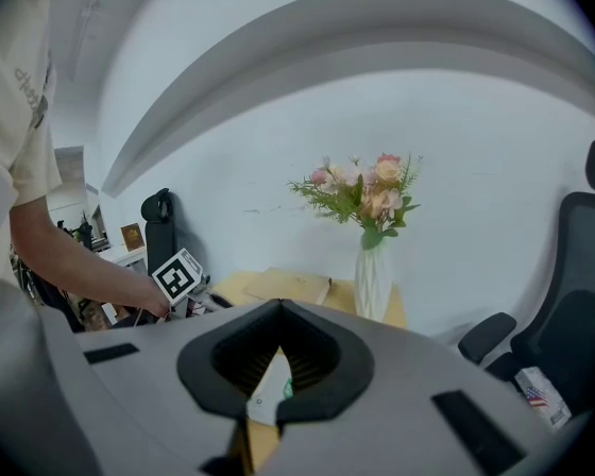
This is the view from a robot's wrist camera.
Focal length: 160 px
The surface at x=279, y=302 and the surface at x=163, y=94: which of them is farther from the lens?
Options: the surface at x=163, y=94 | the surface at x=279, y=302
the surface at x=163, y=94

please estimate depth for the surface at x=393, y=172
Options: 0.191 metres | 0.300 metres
0.191 metres

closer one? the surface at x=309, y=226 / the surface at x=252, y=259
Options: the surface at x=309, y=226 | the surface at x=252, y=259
the surface at x=309, y=226

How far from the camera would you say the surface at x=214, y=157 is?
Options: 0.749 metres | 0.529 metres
0.529 metres

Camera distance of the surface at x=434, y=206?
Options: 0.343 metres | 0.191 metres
0.343 metres

